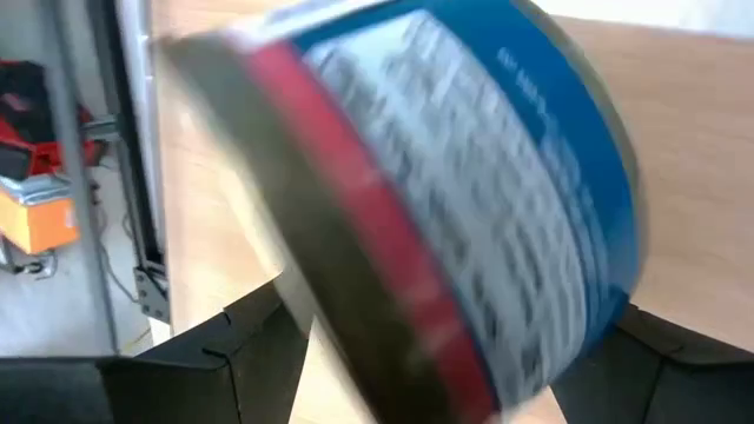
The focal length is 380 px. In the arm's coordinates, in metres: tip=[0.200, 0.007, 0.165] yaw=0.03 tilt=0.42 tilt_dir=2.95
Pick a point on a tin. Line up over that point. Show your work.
Tin: at (473, 201)
Spot straight below the gripper: (430, 264)
Error right in the image ≈ 0.023 m
Error up in the image ≈ 0.035 m
Image right, in the arm's axes = (cos(yaw), sin(yaw)) = (cos(0.03), sin(0.03)) = (1.000, 0.030)
Image up, in the arm's axes = (-sin(yaw), cos(yaw)) = (-0.030, 1.000)
Move = error right · image right + error up · image up = 0.023 · (1.000, 0.030) + 0.035 · (-0.030, 1.000) = (0.022, 0.036) m
Goal = tip + move = (0.200, 0.007) + (0.022, 0.036) = (0.222, 0.043) m
Distance to move = √(0.022² + 0.036²) = 0.042 m
Already lined up (within 0.02 m)? 0.042 ≥ 0.02, so no
